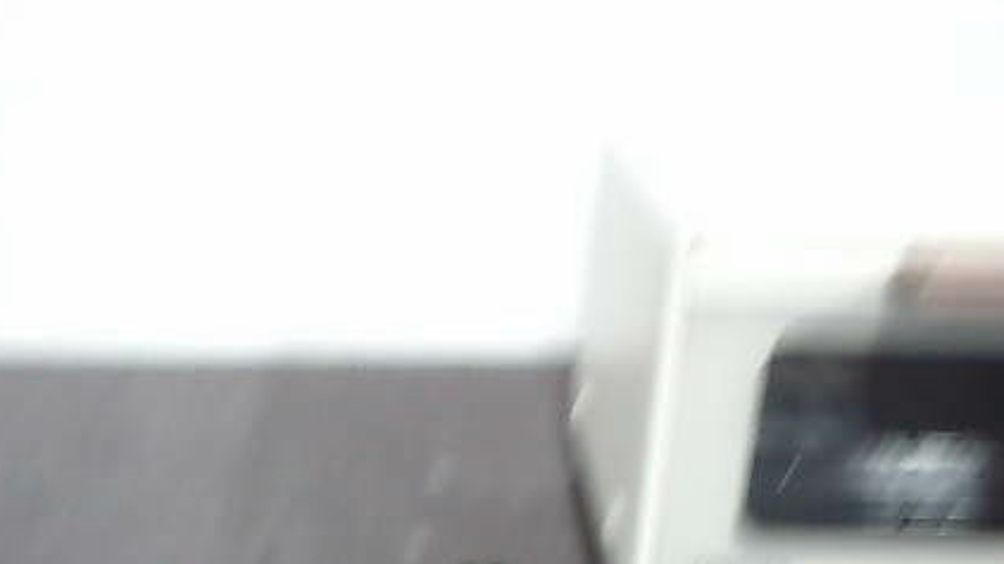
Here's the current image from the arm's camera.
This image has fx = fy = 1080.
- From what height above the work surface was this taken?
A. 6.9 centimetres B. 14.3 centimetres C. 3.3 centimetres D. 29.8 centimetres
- D. 29.8 centimetres
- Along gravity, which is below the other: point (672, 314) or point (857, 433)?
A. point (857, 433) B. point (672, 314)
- A. point (857, 433)
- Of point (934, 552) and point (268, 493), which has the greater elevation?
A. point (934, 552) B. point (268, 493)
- A. point (934, 552)
